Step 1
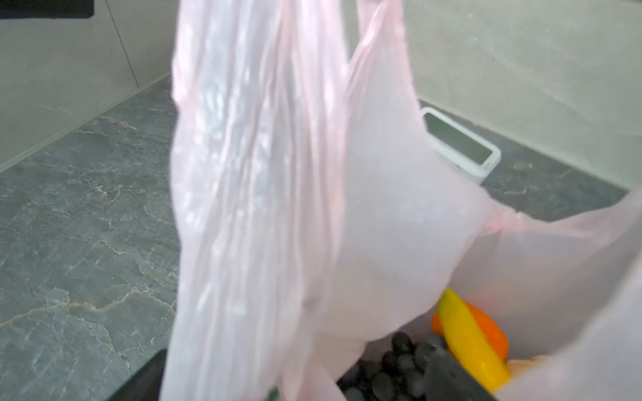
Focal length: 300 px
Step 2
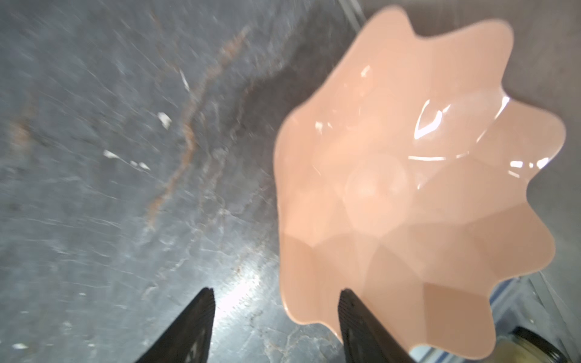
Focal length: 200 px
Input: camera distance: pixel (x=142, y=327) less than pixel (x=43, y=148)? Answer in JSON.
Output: {"result": false}
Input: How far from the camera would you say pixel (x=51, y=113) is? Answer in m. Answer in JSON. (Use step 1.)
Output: {"result_m": 0.486}
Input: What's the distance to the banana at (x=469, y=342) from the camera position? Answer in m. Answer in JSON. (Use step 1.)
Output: {"result_m": 0.249}
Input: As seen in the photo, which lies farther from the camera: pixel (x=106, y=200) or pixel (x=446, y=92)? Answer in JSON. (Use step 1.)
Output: {"result": "pixel (x=446, y=92)"}
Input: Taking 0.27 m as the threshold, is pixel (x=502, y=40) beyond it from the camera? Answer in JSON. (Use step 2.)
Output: {"result": false}
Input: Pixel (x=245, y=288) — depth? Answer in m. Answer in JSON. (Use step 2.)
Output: {"result_m": 0.190}
